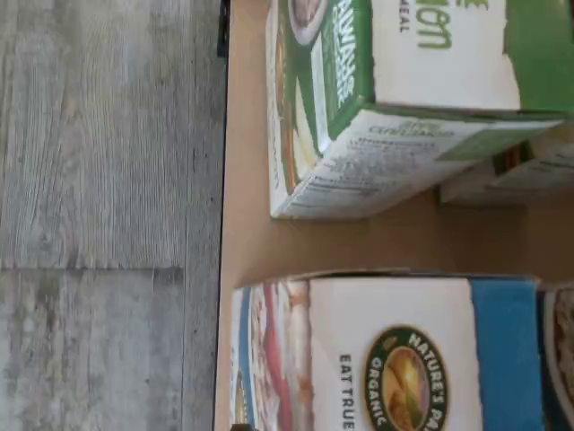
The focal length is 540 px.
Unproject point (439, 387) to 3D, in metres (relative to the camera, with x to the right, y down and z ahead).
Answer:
(0.035, 0.039, 0.131)

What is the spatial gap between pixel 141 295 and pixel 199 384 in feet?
0.255

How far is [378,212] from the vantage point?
0.345m

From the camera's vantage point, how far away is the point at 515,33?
0.153 m

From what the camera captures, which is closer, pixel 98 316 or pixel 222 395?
pixel 222 395

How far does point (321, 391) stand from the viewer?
12.7 cm

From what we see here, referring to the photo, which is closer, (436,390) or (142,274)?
(436,390)

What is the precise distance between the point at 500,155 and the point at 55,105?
32.4 centimetres

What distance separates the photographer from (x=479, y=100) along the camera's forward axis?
0.147 meters

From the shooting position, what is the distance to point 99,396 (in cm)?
38.6

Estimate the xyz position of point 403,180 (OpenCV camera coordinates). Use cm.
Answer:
(4.5, -1.9, 22.2)

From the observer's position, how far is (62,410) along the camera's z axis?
38.1 centimetres

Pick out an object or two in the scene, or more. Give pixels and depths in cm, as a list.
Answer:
- tan shelf board (404,242): 34.5 cm

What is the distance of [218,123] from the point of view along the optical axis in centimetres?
42.9

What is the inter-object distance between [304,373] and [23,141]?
0.358 metres

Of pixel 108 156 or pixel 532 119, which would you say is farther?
pixel 108 156

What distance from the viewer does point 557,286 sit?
0.240 meters

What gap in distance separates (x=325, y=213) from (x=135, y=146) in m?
0.183
